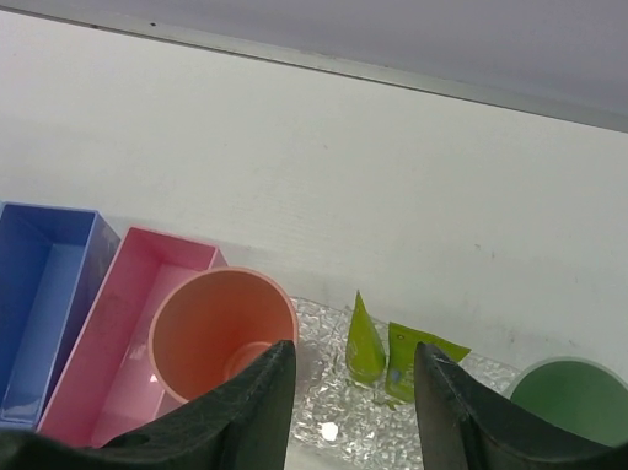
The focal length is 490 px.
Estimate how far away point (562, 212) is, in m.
0.47
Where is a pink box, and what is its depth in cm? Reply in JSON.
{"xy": [109, 393], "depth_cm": 39.3}
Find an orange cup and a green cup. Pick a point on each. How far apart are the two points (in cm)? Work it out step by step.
Orange cup: pixel (221, 318), depth ~ 34.5 cm
Green cup: pixel (574, 393), depth ~ 31.8 cm
Difference in the image plane ~ 24.5 cm
Depth difference = 34.5 - 31.8 = 2.7 cm
Distance = sqrt(difference in the image plane**2 + depth difference**2) = sqrt(24.5**2 + 2.7**2) = 24.6 cm
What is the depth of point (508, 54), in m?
0.49
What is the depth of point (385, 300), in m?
0.43
